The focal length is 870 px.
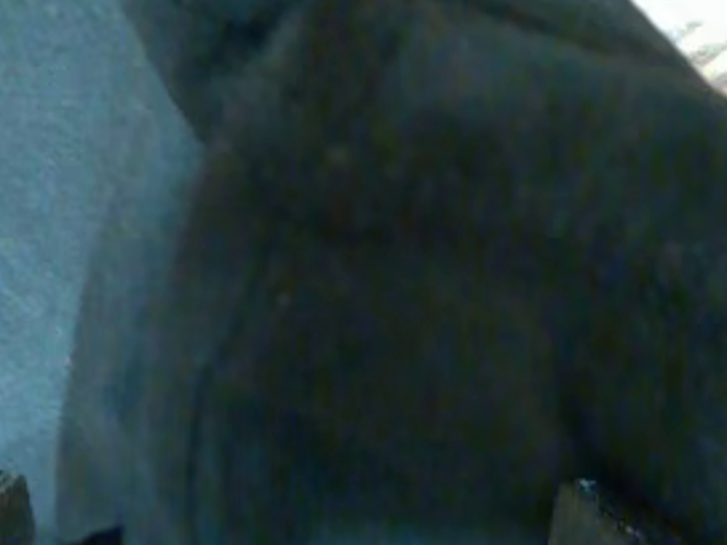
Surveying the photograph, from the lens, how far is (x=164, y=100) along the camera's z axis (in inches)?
4.77

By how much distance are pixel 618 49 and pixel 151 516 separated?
0.312ft

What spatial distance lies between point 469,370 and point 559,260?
1.9 cm

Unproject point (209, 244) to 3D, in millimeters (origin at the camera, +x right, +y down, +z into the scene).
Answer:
(-22, -4, 121)

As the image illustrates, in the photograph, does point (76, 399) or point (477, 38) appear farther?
point (76, 399)

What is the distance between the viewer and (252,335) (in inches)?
4.79

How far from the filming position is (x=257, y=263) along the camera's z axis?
120 mm

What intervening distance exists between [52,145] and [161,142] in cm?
1.9

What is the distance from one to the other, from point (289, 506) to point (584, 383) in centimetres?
4.4

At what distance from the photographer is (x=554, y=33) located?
0.371 ft

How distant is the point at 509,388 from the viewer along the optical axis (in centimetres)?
12.0

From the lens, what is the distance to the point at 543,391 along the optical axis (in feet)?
0.393

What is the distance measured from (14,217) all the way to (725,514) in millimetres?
109

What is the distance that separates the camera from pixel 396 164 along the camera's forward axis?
114mm

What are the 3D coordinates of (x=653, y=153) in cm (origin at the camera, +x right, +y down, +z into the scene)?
(3.7, -1.5, 11.3)

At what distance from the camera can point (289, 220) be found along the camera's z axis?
0.386 ft

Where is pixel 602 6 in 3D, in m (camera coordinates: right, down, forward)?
(0.031, -0.035, 0.115)

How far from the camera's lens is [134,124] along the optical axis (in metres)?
0.123

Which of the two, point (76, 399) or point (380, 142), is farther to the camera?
point (76, 399)

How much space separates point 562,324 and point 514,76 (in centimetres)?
3.3
